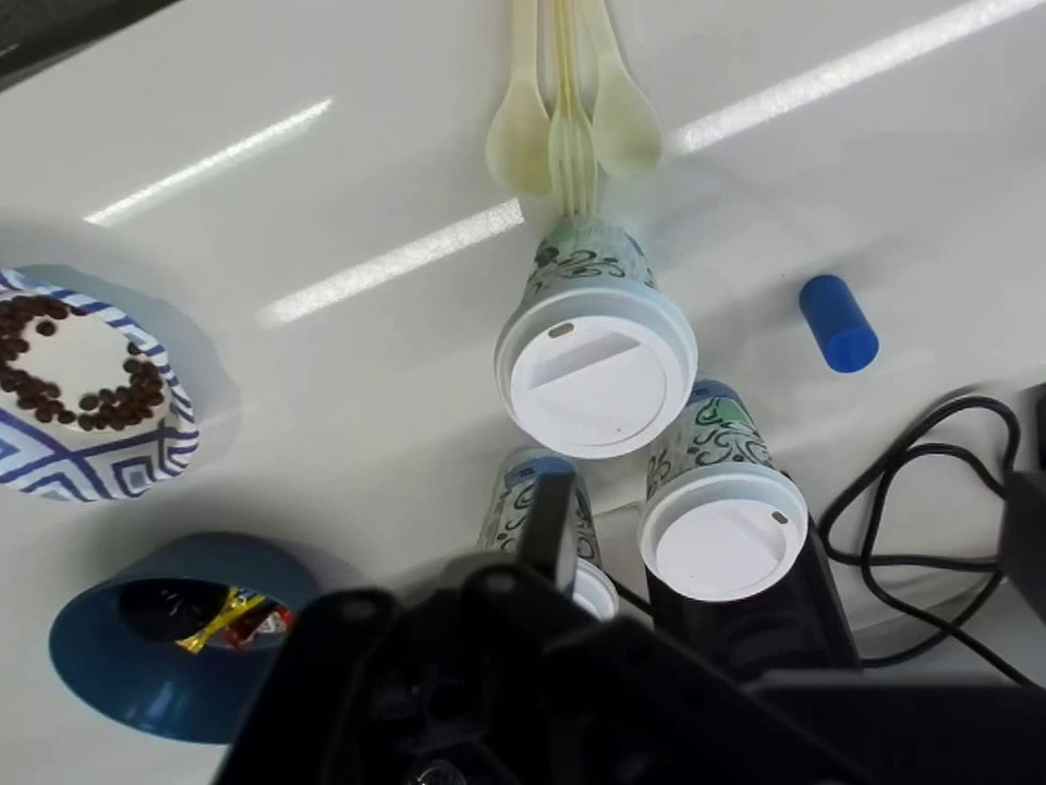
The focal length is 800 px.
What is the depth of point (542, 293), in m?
0.338
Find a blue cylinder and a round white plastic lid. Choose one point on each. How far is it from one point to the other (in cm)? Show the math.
Blue cylinder: pixel (839, 325), depth: about 42.6 cm
Round white plastic lid: pixel (592, 579), depth: about 43.7 cm
Difference in the image plane: about 19.1 cm
Depth difference = 43.7 - 42.6 = 1.1 cm
Straight-line distance = sqrt(difference in the image plane^2 + depth difference^2) = sqrt(19.1^2 + 1.1^2) = 19.1 cm
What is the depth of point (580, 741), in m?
0.095
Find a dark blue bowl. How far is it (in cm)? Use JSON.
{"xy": [171, 693], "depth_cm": 57.7}
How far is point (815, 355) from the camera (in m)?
0.500
